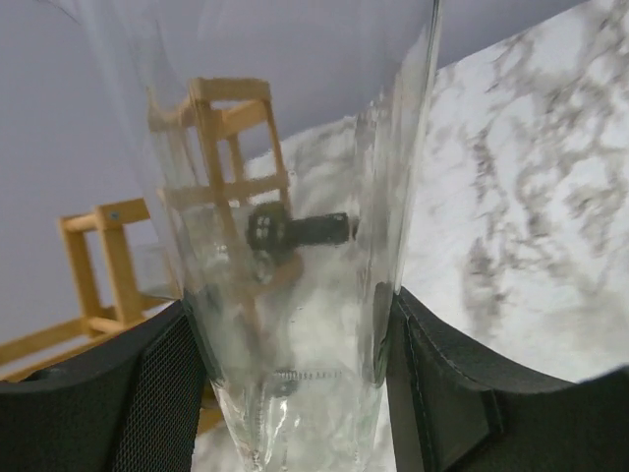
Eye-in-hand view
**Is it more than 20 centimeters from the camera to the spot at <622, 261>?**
Yes.

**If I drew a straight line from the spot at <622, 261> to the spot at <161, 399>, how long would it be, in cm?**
33.3 centimeters.

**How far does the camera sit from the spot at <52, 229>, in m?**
0.614 meters.

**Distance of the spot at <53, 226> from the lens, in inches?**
24.2 inches.

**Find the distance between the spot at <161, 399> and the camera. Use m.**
0.086 meters.

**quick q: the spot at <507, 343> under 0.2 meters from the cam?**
No.

